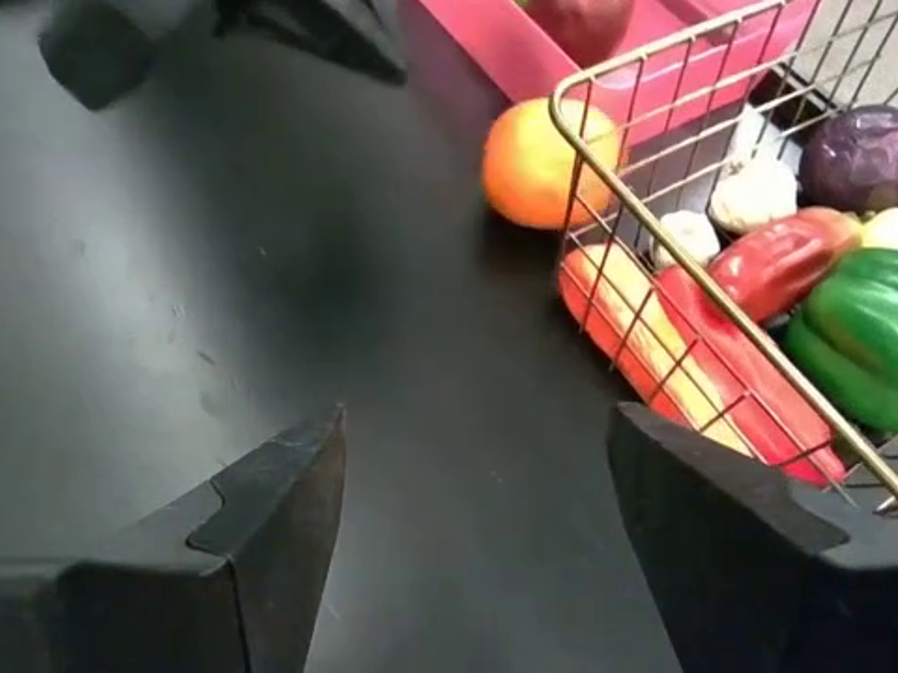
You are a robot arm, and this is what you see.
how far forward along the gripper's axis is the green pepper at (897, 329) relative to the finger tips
15.0 cm
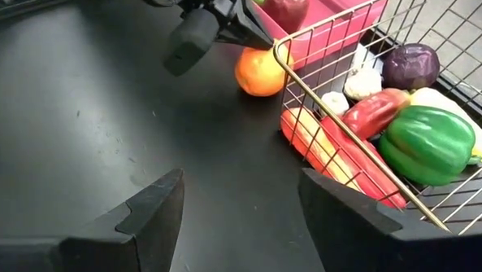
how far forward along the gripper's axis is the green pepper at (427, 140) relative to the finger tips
15.2 cm
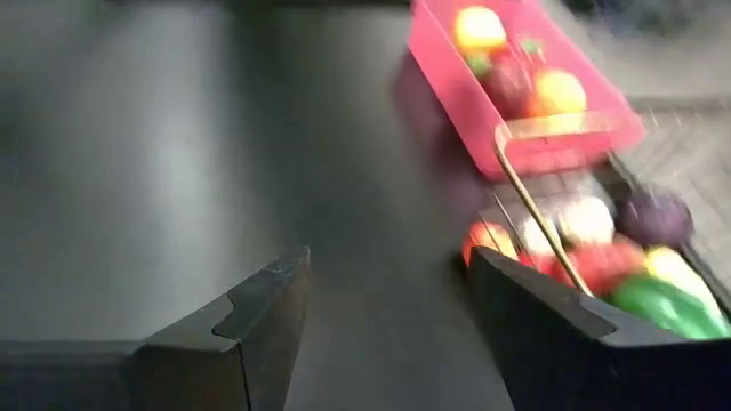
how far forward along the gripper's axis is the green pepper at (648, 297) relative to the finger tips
13.4 cm
